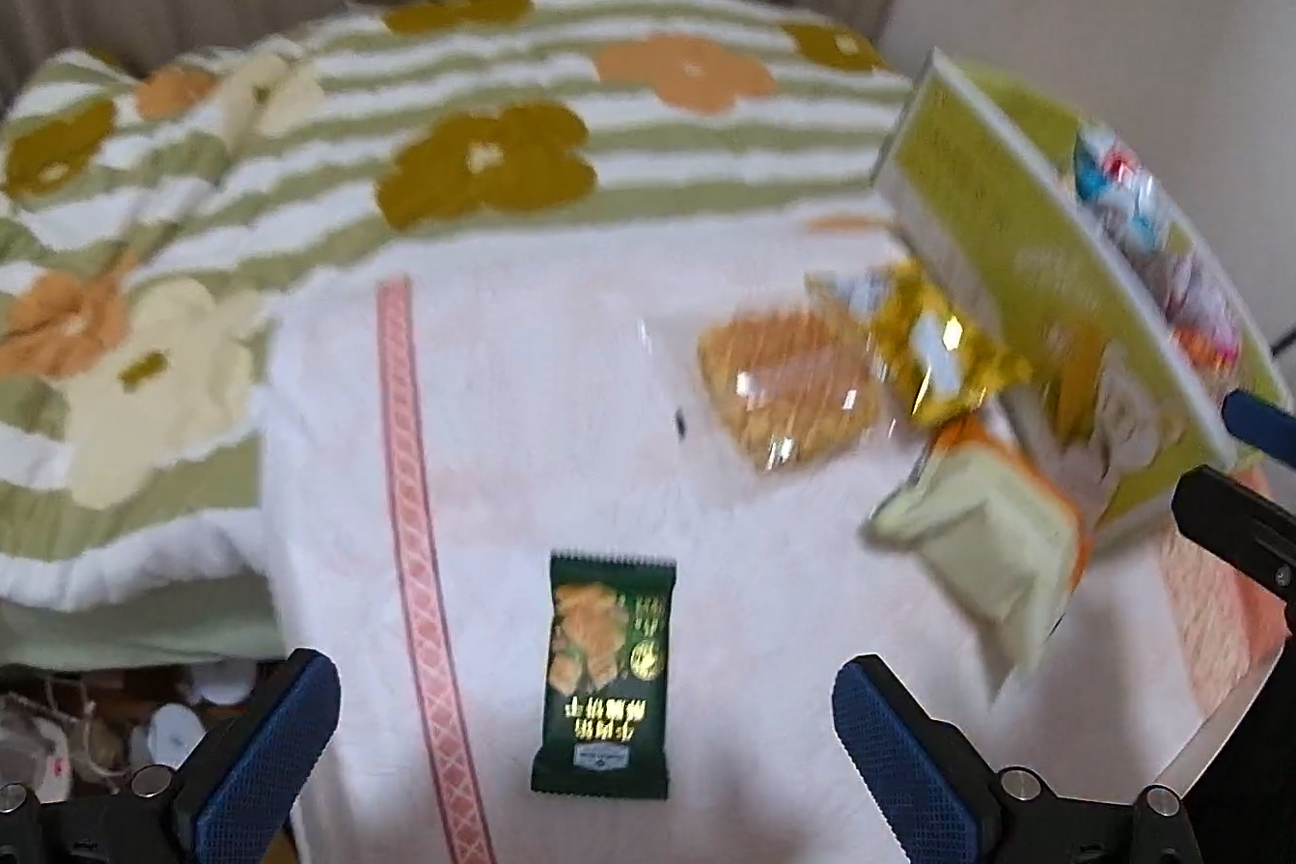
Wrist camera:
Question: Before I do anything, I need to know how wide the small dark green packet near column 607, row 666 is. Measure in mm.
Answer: ~47 millimeters

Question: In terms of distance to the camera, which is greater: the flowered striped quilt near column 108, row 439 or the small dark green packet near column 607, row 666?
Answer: the flowered striped quilt

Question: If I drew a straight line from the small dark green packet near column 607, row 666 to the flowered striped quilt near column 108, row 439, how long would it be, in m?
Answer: ~0.515 meters

